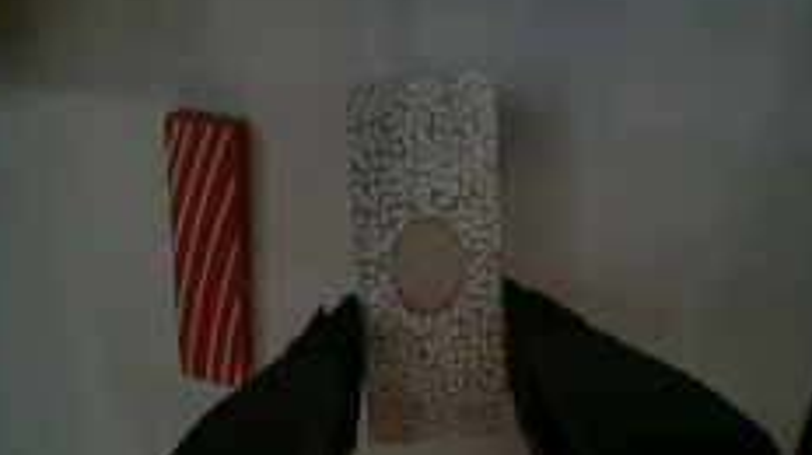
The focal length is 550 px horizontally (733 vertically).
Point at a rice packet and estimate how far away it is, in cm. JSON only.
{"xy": [421, 253], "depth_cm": 13.2}
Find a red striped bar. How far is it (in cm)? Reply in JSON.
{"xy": [208, 239], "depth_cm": 19.6}
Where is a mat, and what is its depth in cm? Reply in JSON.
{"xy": [652, 190], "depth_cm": 17.1}
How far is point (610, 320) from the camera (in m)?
0.185
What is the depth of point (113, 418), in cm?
24.5
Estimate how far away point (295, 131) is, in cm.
19.0
